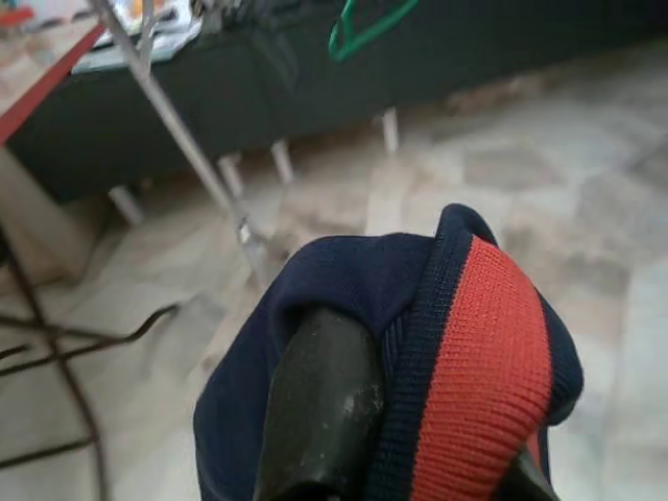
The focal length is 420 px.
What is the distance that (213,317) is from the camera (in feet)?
3.56

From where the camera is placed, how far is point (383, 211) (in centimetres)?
125.1

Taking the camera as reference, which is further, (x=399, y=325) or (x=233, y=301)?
(x=233, y=301)

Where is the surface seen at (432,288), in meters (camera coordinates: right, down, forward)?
(0.016, 0.006, 0.068)

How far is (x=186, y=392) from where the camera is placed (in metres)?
0.94

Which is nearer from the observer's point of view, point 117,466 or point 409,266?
point 409,266

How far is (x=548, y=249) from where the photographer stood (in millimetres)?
1024

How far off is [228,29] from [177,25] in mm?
148

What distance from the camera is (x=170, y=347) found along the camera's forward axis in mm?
1041

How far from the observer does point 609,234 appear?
3.346 feet

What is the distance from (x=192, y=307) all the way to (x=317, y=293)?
1123mm

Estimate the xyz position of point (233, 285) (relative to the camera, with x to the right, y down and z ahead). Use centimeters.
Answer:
(-28.2, 8.7, 115.2)

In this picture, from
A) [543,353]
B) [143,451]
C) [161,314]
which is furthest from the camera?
[161,314]

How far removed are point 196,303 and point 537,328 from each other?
1.15 m

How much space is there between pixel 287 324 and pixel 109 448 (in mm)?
1009

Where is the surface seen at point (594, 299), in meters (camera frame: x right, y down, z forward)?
(0.565, 0.098, 0.913)

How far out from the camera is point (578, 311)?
2.958 ft

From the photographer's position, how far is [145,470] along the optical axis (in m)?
0.83

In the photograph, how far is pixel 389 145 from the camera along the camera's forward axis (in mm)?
1438

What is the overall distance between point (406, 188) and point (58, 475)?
1.12 meters

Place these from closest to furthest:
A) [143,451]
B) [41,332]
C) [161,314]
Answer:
[41,332], [143,451], [161,314]

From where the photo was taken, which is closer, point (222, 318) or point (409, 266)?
point (409, 266)

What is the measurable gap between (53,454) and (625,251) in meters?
1.29
